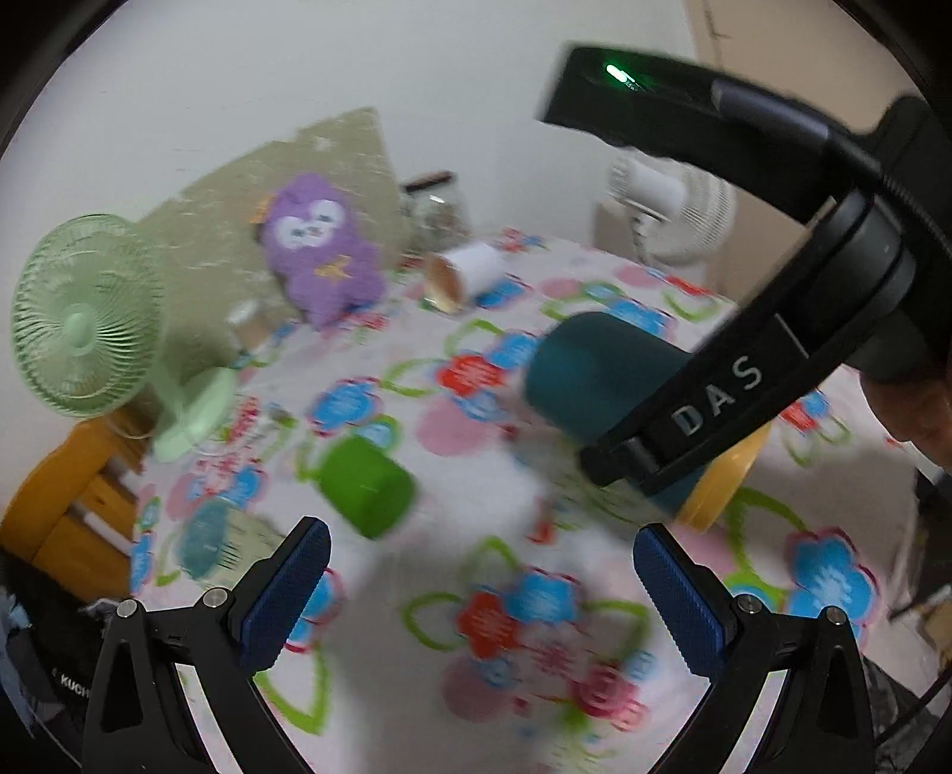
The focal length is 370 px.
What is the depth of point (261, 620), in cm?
6.4
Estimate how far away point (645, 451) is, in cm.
7.9
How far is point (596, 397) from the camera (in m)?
0.14
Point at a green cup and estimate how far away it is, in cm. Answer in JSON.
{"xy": [362, 482], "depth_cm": 20.0}
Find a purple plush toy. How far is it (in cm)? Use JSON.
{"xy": [312, 240], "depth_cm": 40.0}
